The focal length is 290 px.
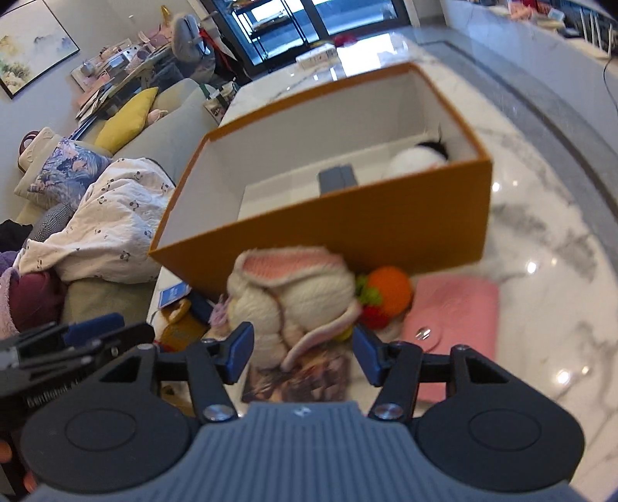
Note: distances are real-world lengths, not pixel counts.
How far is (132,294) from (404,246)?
2.660ft

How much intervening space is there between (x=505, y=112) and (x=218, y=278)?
1.261m

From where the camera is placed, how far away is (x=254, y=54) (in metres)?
2.229

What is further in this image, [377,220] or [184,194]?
[184,194]

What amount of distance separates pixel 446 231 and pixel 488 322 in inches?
3.15

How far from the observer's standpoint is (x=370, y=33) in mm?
2065

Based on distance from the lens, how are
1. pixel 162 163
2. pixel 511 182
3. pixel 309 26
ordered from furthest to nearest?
pixel 309 26 → pixel 162 163 → pixel 511 182

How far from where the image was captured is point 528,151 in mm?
272

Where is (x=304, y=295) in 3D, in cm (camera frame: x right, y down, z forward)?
(-0.1, 2.5, 20.5)

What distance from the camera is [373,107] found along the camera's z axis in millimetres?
330

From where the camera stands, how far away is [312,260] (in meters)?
0.212

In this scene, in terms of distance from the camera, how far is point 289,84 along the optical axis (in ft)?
2.270

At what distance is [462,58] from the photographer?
1.237 metres

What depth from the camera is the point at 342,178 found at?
0.256 metres

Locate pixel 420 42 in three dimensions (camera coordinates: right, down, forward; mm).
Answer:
(862, -1636, 1578)

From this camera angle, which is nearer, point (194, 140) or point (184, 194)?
point (184, 194)

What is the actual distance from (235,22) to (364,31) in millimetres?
1210

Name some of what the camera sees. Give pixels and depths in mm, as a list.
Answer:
- snap (423, 333): 208 mm
